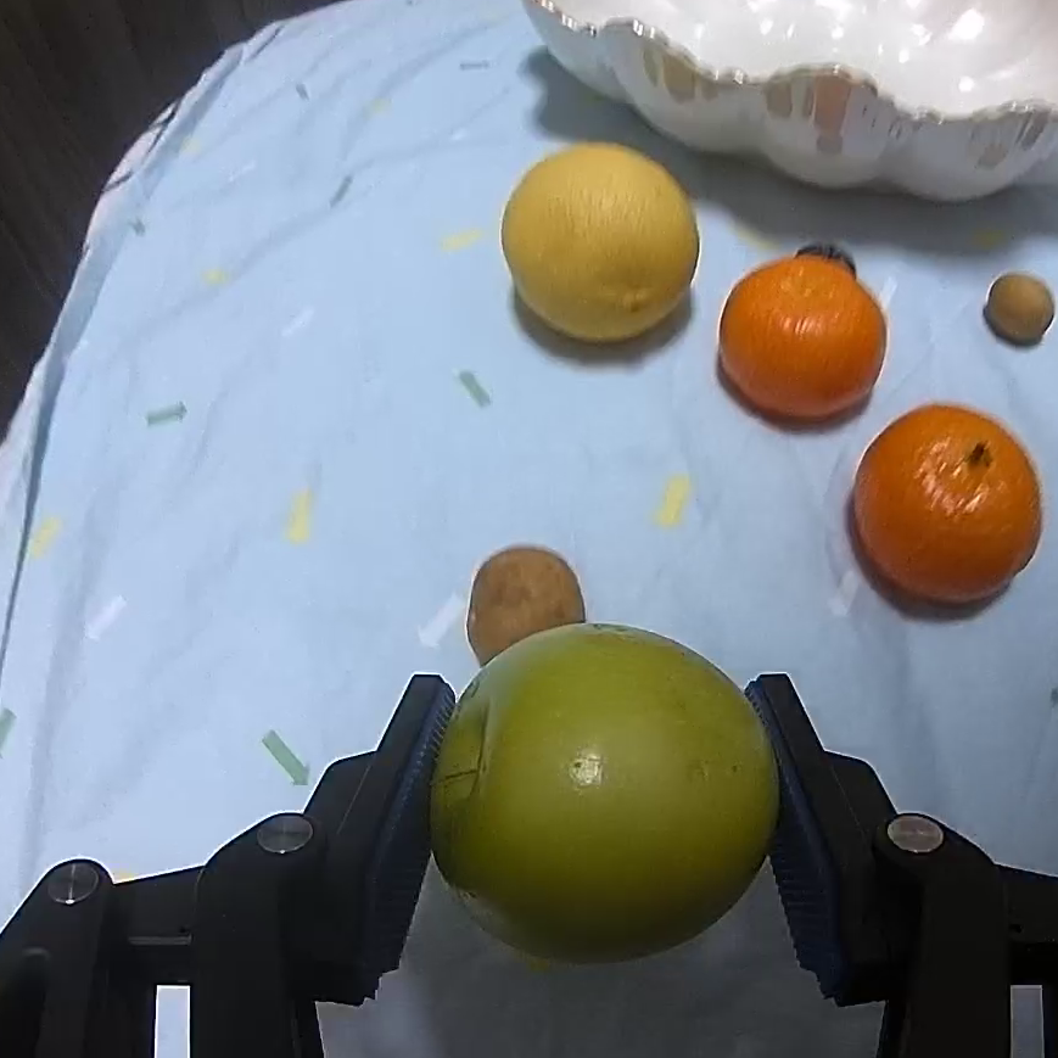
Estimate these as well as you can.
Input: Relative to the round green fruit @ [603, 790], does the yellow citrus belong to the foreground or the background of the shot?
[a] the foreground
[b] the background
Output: [b]
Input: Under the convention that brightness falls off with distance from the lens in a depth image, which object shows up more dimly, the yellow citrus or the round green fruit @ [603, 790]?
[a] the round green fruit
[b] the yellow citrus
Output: [b]
